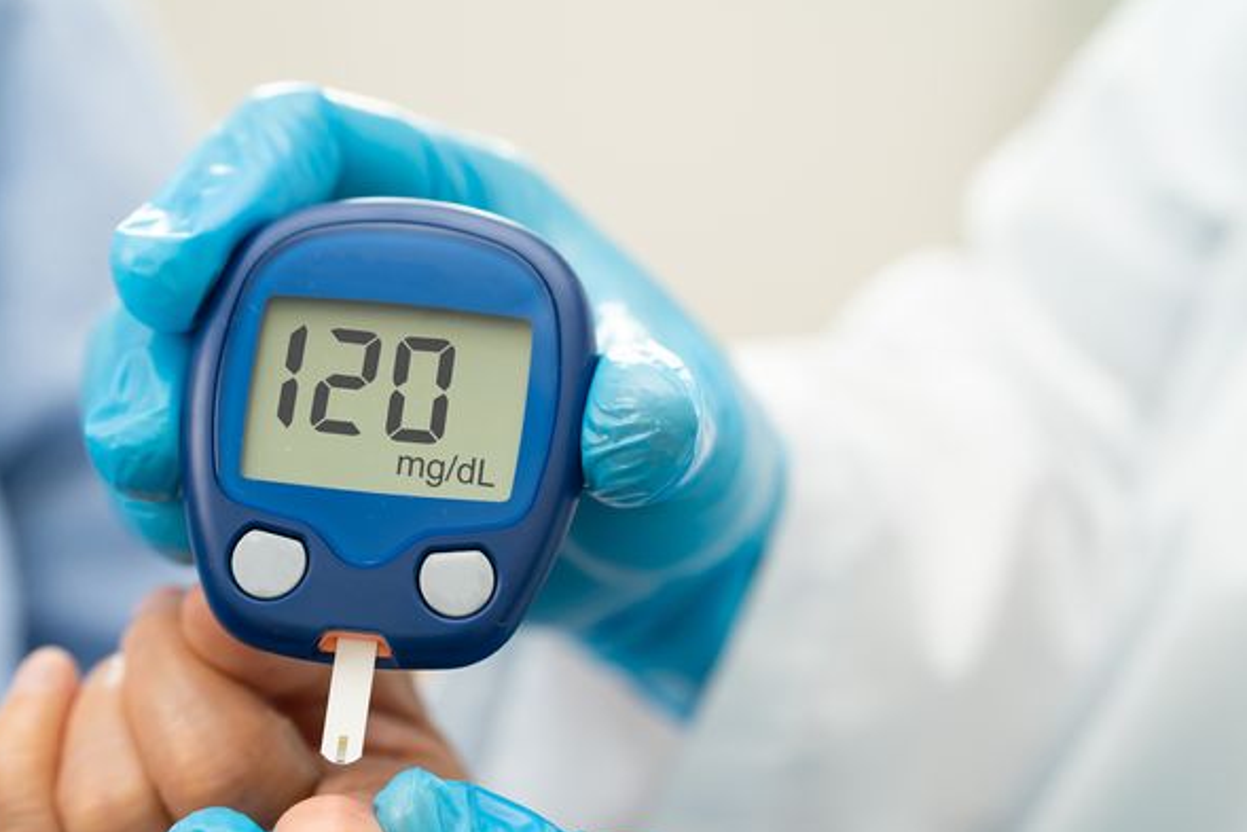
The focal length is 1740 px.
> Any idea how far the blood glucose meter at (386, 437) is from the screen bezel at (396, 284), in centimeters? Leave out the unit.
2.2
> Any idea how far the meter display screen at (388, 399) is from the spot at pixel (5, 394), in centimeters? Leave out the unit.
12.6
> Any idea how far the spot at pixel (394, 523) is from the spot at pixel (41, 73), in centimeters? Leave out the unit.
16.2
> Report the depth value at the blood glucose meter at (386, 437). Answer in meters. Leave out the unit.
0.255
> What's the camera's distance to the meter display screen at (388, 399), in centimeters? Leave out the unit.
25.5
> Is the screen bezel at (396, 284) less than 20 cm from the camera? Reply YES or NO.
NO
